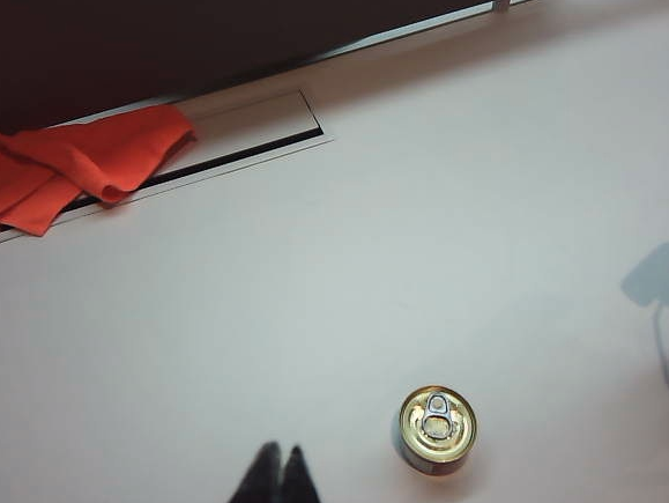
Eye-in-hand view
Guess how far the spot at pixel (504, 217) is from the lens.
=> 0.527m.
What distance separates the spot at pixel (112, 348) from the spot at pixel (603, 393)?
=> 0.416m.
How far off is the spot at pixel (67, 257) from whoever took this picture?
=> 0.546m.
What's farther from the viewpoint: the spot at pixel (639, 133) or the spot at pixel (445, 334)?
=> The spot at pixel (639, 133).
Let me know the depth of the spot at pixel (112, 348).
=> 0.474m.
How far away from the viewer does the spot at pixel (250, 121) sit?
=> 0.655m.
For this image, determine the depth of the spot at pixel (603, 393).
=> 0.412m.
